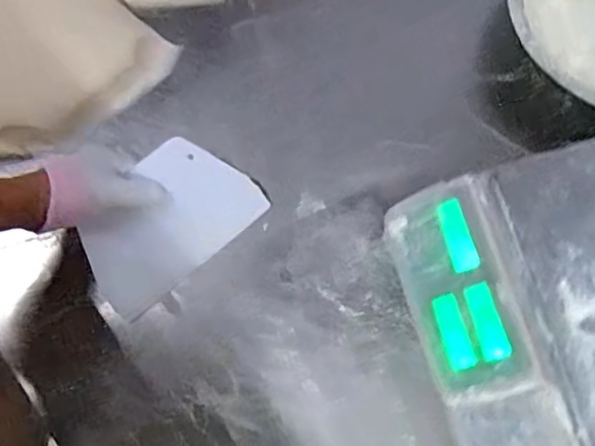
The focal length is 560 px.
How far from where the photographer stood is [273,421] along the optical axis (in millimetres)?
573

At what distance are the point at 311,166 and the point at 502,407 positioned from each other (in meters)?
0.315

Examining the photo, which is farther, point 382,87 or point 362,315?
point 382,87

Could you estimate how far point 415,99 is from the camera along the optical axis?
2.130 ft

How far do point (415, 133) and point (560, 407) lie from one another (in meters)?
0.320

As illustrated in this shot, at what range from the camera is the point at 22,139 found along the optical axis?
0.656 meters

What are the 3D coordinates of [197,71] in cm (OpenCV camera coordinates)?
(-11.8, -18.0, 67.6)

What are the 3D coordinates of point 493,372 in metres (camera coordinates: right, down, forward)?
(0.173, 0.132, 0.490)

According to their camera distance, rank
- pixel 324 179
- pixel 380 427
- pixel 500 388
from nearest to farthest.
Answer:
pixel 500 388, pixel 380 427, pixel 324 179

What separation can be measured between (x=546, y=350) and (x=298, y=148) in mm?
336

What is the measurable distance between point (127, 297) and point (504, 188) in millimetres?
389

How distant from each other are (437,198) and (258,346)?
0.776ft

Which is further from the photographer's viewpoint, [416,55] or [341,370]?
[416,55]

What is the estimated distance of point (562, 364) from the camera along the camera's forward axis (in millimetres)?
448

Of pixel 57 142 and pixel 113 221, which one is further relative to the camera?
pixel 57 142

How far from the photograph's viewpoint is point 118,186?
58.5 cm

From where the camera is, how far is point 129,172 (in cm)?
58.8

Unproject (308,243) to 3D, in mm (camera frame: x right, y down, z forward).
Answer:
(12, 22, 604)

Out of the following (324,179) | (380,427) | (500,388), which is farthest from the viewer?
(324,179)

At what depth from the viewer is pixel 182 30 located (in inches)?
26.80

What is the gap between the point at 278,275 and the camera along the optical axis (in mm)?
600

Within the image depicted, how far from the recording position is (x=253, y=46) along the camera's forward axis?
0.680 m

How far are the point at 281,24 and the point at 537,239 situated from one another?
400 mm
